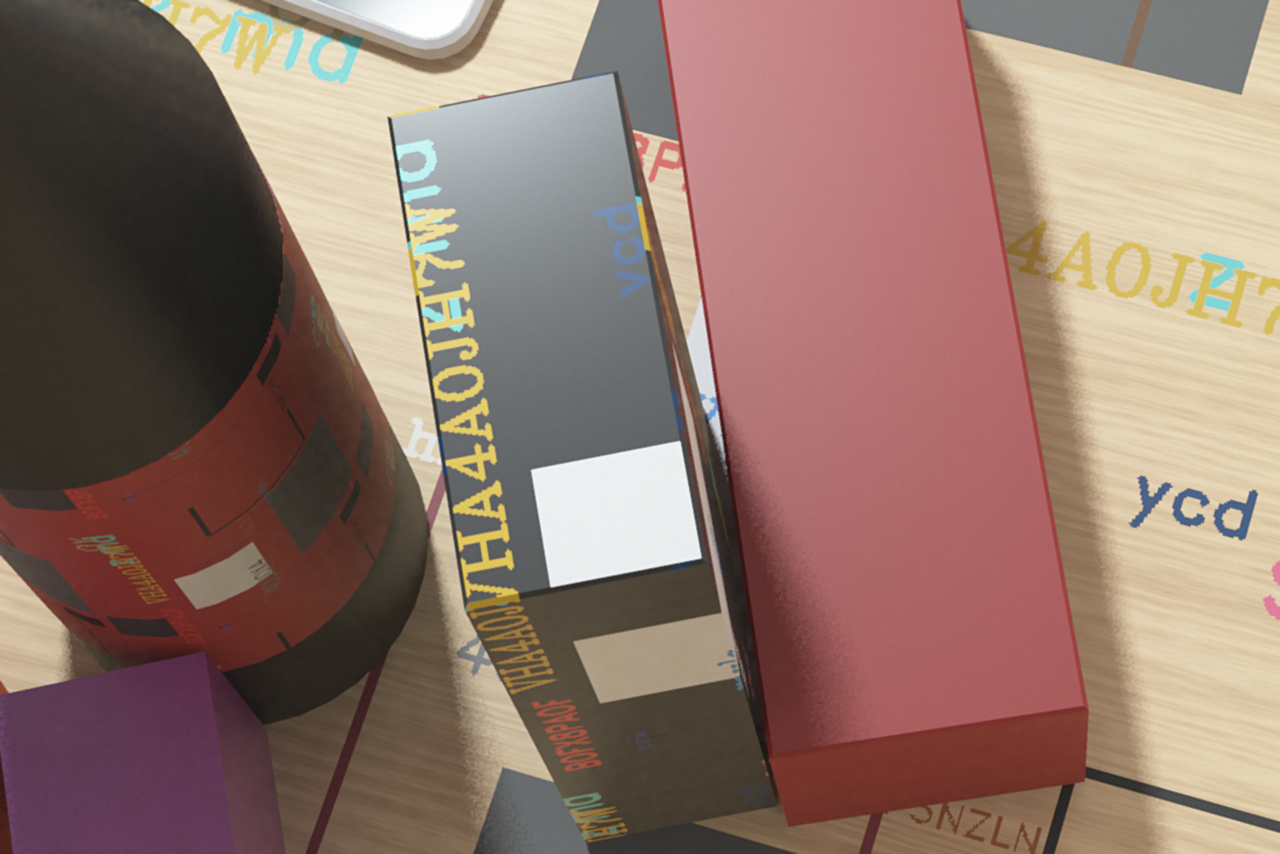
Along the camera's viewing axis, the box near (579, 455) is 55.8 cm out.
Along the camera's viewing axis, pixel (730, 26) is 69.9 cm out.
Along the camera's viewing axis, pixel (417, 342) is 74.3 cm out.
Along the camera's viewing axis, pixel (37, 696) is 66.5 cm out.
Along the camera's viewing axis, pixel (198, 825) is 65.3 cm out.
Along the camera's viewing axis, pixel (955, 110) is 68.8 cm out.
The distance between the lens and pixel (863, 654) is 65.3 cm.
